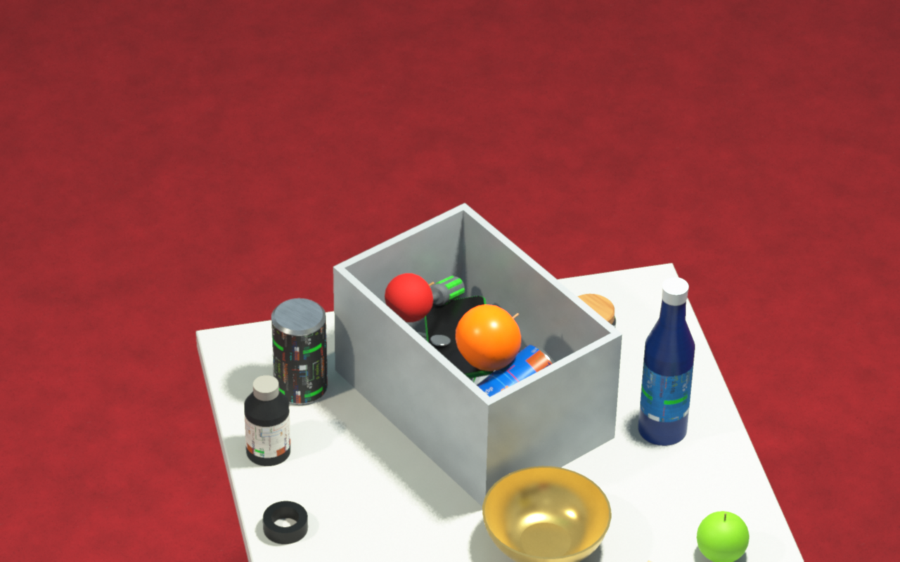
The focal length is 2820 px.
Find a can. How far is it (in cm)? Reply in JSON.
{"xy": [299, 350], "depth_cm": 337.9}
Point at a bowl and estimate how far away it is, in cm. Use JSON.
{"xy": [546, 515], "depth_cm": 330.0}
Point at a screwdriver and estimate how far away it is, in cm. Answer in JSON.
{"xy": [447, 290], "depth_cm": 345.3}
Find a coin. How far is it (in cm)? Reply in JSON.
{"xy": [440, 340], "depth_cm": 339.6}
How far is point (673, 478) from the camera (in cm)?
335.6
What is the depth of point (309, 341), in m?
3.373
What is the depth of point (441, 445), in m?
3.337
